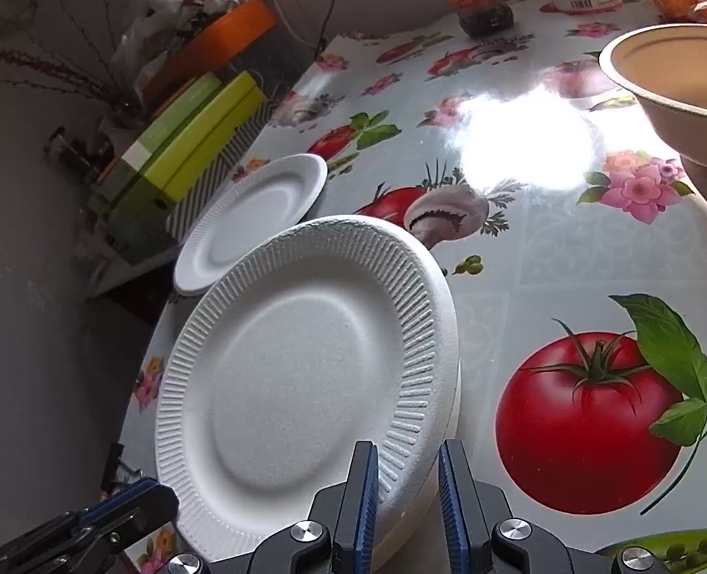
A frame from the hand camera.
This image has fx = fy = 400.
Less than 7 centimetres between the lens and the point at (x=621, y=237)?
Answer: no
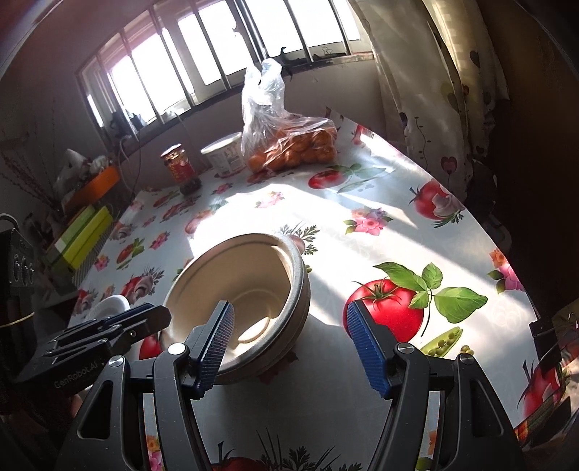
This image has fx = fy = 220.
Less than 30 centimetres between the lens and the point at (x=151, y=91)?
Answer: no
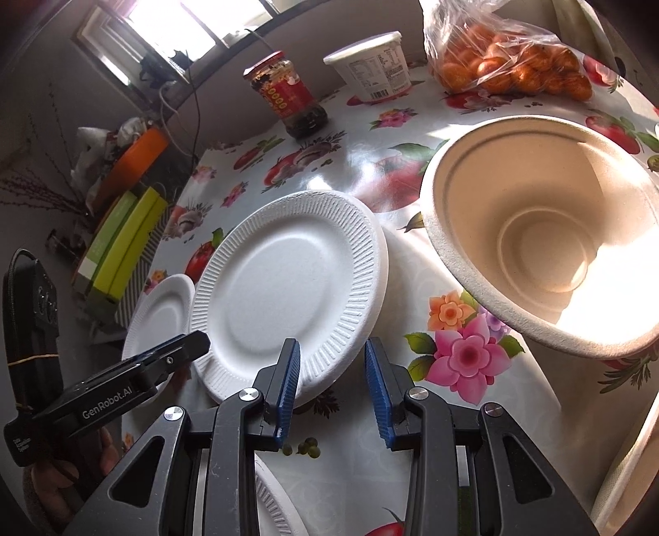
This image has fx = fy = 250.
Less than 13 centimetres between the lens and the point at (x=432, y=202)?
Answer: yes
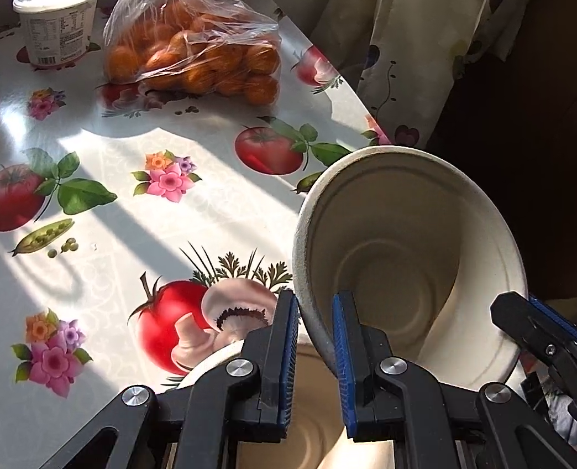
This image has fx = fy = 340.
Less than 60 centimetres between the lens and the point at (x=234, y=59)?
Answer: yes
